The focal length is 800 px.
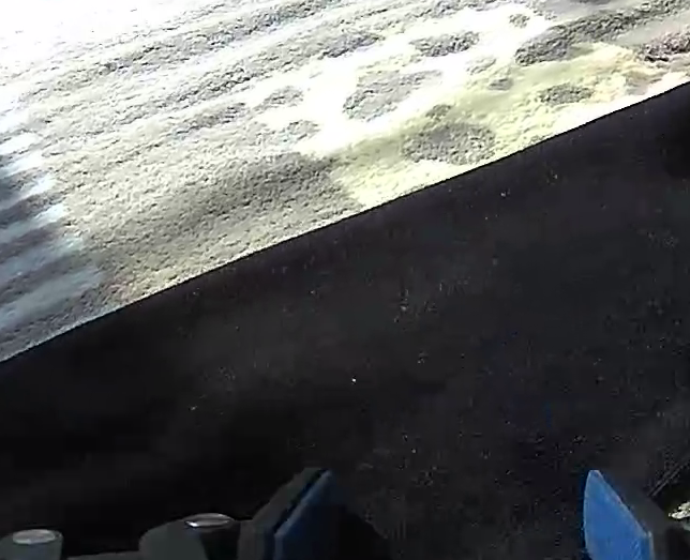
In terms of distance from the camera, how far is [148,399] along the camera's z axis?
17.2 cm

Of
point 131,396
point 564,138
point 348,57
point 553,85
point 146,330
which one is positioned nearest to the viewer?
point 131,396

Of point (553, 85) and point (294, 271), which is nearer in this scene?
point (294, 271)

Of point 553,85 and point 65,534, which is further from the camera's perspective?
point 553,85

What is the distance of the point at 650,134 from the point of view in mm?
224

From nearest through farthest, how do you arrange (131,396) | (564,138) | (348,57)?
1. (131,396)
2. (564,138)
3. (348,57)

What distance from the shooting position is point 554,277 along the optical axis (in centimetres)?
18.7

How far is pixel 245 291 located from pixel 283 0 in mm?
239

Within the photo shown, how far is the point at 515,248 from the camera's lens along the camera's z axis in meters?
0.197

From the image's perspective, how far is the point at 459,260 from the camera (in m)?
0.197

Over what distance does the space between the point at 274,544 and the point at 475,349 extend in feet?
0.255

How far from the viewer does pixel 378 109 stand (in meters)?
0.289

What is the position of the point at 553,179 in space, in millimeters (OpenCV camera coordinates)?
(58, -28, 216)

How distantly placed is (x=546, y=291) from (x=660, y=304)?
27mm

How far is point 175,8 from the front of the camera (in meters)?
0.411

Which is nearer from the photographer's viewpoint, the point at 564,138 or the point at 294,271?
the point at 294,271

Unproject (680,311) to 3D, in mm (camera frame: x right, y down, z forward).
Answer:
(76, 7, 170)

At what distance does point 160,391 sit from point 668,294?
0.118 m

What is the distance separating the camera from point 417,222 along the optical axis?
0.210 metres

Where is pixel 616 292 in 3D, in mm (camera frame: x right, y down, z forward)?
(63, 3, 178)

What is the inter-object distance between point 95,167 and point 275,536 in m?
0.210

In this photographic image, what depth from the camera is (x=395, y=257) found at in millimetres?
201

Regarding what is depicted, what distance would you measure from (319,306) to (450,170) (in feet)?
0.271
